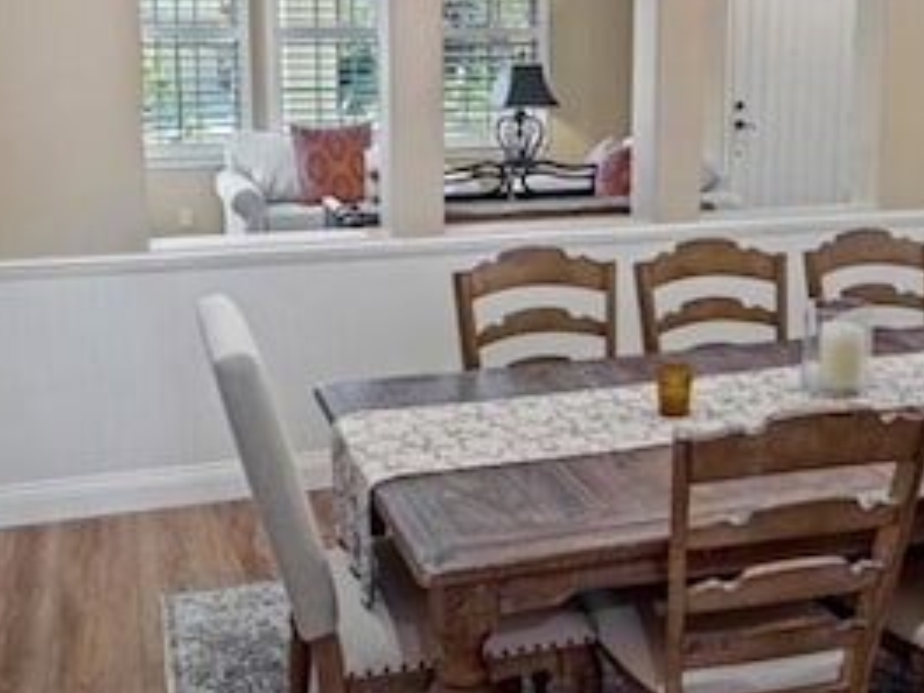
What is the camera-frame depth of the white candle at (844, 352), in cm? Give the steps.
Opposite edges: (844, 319), (844, 396)
Real size across the view ~ 16.9 cm
Size in pixels = 396 - 319 = 77 px
Focal length ~ 1210 px
Distance from the camera = focal length * real size / size in pixels = 1210 * 16.9 / 77 = 265.6 cm
